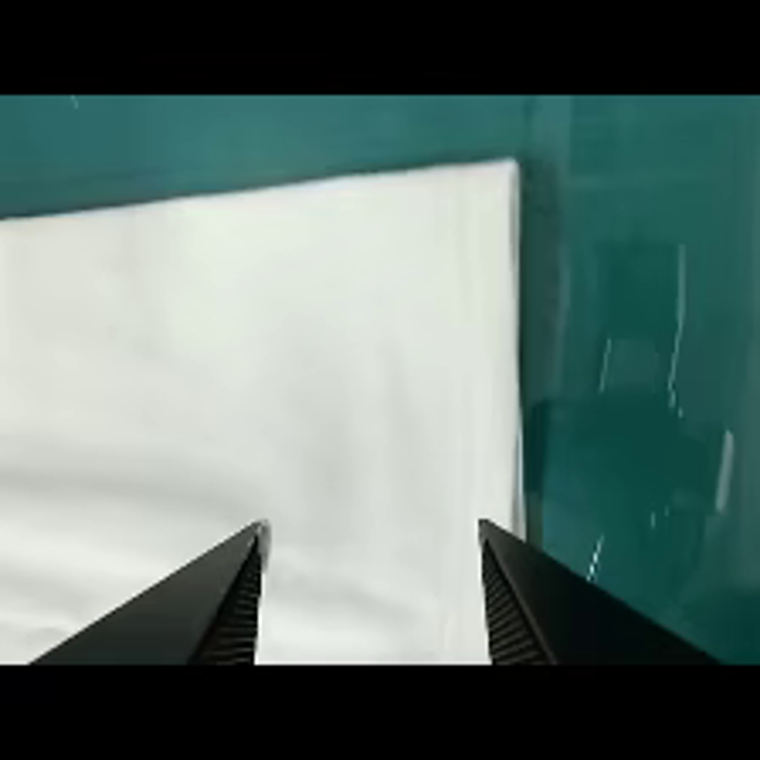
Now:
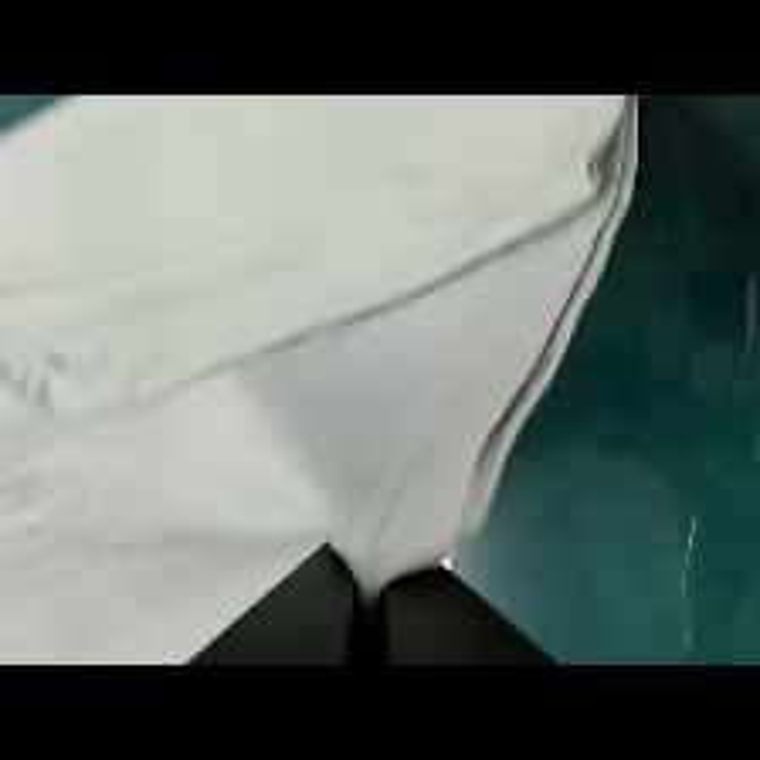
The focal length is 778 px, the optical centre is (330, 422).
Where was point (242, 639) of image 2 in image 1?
on the gripper
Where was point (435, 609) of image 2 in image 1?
on the gripper
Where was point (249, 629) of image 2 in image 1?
on the gripper
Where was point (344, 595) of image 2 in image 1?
on the gripper
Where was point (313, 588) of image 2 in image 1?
on the gripper
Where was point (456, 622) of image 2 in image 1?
on the gripper
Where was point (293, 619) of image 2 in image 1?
on the gripper
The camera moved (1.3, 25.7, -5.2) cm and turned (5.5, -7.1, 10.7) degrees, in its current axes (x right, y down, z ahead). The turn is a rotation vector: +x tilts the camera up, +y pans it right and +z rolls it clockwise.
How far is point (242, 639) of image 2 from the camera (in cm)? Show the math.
In image 1: it moves with the camera, so can't triangulate
Depth by eye ≈ 11.3 cm
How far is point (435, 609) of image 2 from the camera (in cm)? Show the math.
In image 1: it moves with the camera, so can't triangulate
Depth by eye ≈ 12.4 cm
